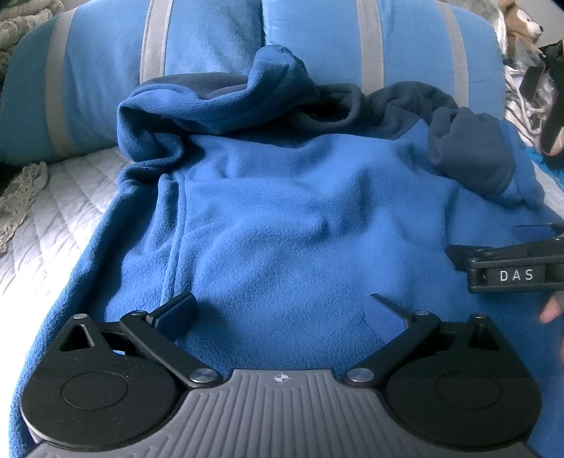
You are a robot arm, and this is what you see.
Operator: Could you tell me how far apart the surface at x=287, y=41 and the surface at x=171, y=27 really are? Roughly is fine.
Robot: 17 cm.
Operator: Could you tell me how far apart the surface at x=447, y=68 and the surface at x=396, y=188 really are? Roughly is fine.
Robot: 39 cm.
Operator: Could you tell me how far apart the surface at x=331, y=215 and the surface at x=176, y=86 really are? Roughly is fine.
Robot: 20 cm.
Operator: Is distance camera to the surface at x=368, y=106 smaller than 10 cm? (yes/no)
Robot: No.
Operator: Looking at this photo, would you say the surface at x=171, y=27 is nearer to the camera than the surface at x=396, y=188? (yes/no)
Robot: No.
